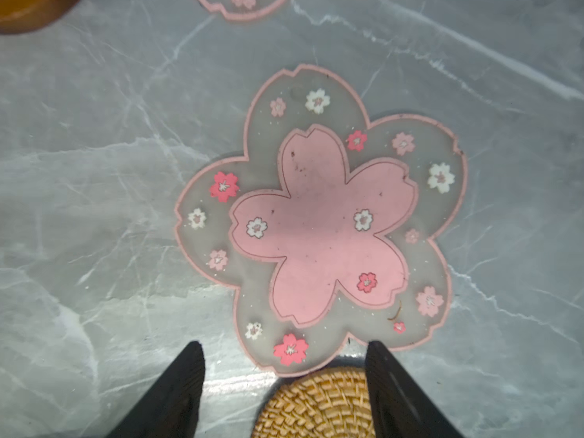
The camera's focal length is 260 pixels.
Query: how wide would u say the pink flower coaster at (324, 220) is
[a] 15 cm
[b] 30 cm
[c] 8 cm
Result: a
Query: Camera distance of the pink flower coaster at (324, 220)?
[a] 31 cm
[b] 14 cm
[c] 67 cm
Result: b
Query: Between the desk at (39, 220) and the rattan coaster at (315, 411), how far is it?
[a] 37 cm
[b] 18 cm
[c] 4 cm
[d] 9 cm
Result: b
